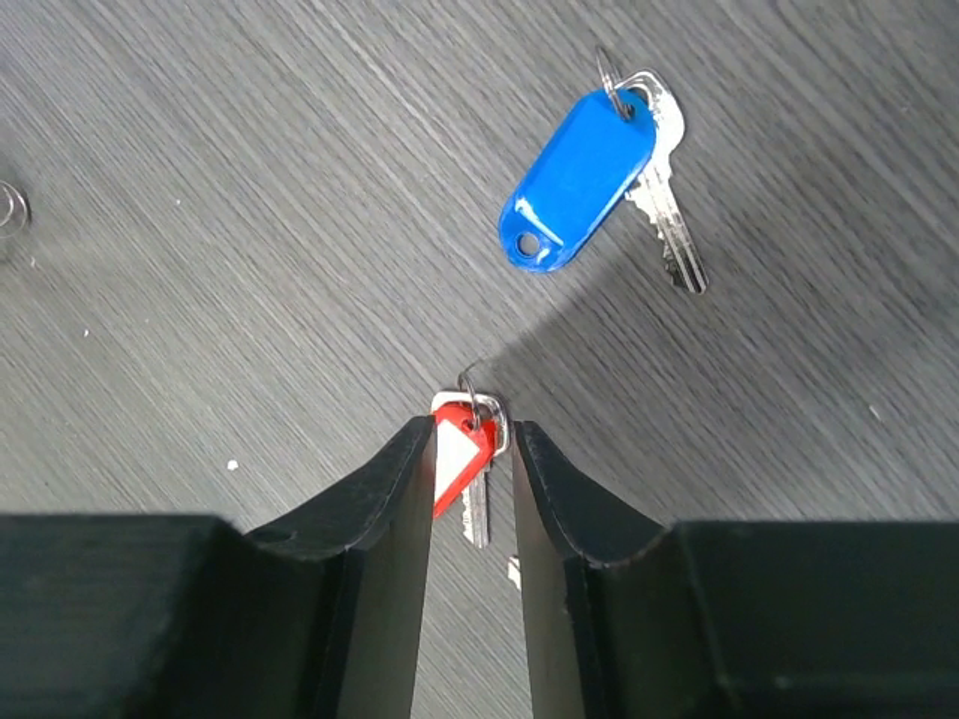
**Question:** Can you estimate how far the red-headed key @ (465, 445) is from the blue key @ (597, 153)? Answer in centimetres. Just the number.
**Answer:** 8.9

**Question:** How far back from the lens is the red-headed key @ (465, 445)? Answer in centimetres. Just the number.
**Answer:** 17.5

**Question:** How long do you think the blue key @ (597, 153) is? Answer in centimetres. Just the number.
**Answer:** 4.9

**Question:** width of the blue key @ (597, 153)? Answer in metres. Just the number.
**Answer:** 0.022

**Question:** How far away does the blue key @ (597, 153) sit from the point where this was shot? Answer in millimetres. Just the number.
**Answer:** 139

